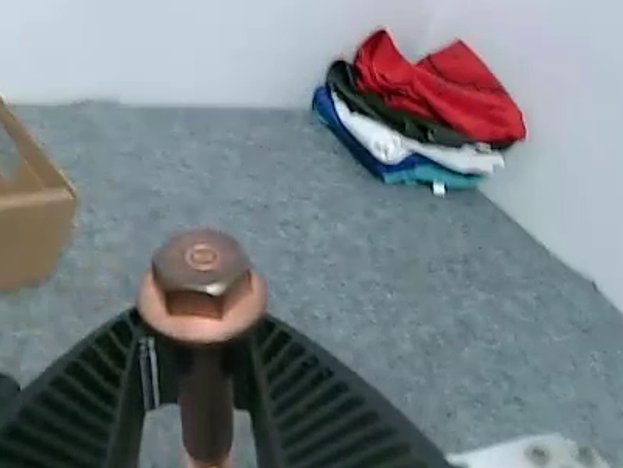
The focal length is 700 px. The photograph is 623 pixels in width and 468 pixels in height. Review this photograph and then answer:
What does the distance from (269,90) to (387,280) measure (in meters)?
0.252

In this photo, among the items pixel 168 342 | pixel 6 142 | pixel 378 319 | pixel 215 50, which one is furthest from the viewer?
pixel 215 50

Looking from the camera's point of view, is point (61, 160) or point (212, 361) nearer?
point (212, 361)

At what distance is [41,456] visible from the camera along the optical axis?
0.084 meters

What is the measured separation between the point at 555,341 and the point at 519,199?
199mm

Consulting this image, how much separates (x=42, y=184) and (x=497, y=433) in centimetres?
33.3

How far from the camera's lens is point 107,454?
88 mm

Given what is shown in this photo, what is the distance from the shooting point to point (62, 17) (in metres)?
0.518

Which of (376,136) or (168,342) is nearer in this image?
(168,342)

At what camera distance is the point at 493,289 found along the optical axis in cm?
63.5

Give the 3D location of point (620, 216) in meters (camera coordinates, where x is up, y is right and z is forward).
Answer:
(0.017, 0.289, 0.696)

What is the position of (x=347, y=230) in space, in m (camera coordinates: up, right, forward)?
(0.003, 0.030, 0.605)

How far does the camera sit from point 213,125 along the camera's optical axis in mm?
651

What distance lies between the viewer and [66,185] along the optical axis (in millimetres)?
380

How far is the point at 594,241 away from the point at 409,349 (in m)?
0.298

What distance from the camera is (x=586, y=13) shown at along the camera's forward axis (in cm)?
68.5

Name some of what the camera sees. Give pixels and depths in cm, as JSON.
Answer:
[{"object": "bolt", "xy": [201, 408], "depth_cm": 12.2}]

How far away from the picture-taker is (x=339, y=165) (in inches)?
27.47
